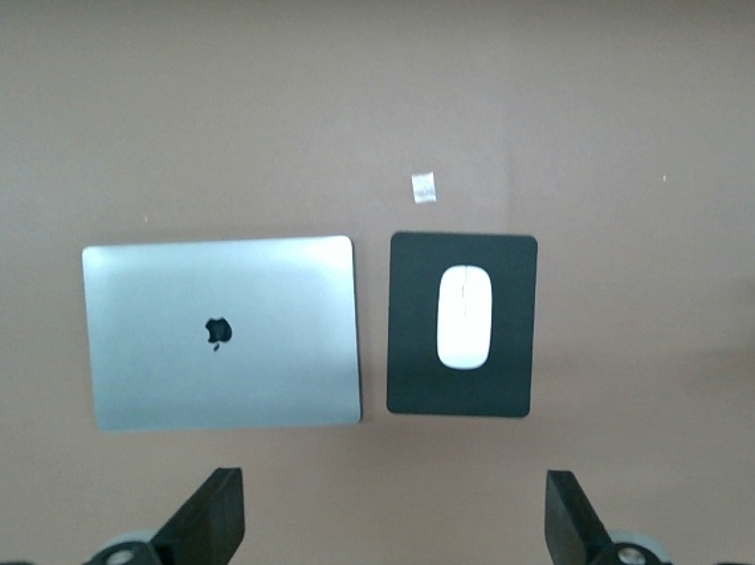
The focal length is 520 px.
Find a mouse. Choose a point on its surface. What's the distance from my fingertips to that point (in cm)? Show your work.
Where the fingertips would meet: at (395, 482), depth: about 16.4 cm
Mouse: at (464, 332), depth: about 57.0 cm
Forward = object depth - fingertip depth = 57.0 - 16.4 = 40.6 cm
Right of the fingertips: about 5.0 cm
Down from the fingertips: about -1.4 cm
Straight-line distance = sqrt(forward^2 + right^2 + down^2) = sqrt(40.6^2 + 5.0^2 + (-1.4)^2) = 40.9 cm
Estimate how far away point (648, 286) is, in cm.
56.5
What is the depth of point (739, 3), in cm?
53.6
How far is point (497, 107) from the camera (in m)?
0.551
